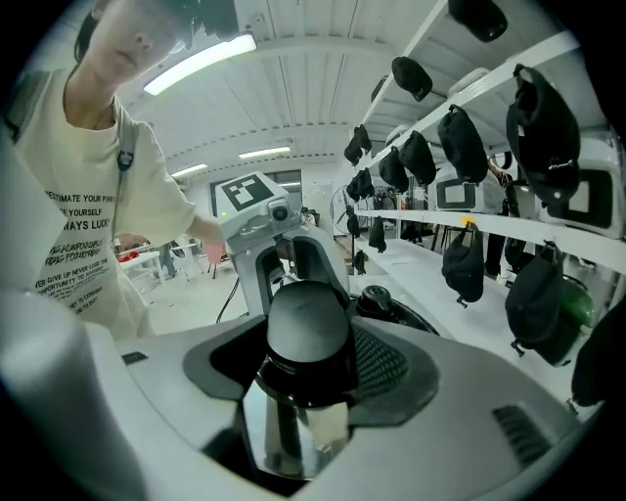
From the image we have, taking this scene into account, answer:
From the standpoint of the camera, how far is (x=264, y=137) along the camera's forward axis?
2657 mm

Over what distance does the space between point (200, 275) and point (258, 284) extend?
11.176 ft

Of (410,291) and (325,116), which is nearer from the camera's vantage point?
(410,291)

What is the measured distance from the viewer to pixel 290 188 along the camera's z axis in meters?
4.621

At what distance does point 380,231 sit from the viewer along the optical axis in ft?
3.318

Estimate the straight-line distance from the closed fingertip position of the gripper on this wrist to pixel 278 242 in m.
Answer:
0.101

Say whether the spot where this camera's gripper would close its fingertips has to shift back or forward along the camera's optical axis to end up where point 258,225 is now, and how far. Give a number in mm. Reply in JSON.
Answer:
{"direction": "forward", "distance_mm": 59}

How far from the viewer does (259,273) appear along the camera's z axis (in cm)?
14.4

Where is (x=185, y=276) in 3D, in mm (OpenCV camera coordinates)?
(-2687, 630, 2604)

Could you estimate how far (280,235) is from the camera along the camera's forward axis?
0.177m

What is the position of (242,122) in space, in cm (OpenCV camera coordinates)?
(-128.4, -234.9, 215.6)

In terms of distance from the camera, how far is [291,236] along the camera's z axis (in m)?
0.175

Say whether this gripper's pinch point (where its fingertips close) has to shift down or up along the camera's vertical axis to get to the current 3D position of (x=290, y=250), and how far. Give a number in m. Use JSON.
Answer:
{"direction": "up", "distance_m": 0.048}

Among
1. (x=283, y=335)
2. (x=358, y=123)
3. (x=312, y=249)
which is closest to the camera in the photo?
(x=283, y=335)

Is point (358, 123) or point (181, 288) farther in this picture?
point (358, 123)

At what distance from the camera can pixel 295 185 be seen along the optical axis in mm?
4601

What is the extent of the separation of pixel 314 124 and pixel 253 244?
11.417ft

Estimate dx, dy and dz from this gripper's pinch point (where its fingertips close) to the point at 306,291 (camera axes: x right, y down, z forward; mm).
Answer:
(4, -15, 18)

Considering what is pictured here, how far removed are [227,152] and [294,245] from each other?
164.50 inches

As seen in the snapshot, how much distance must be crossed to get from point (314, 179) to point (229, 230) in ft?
15.618

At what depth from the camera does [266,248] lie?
0.162 metres

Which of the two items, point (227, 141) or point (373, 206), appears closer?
point (227, 141)

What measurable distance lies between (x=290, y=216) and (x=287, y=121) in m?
3.278

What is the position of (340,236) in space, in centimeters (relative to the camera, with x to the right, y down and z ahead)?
(95.9, -34.3, 456.2)

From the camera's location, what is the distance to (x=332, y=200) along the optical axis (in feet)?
14.169

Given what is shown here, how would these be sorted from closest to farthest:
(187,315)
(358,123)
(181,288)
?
1. (187,315)
2. (181,288)
3. (358,123)

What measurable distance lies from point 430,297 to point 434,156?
970 mm
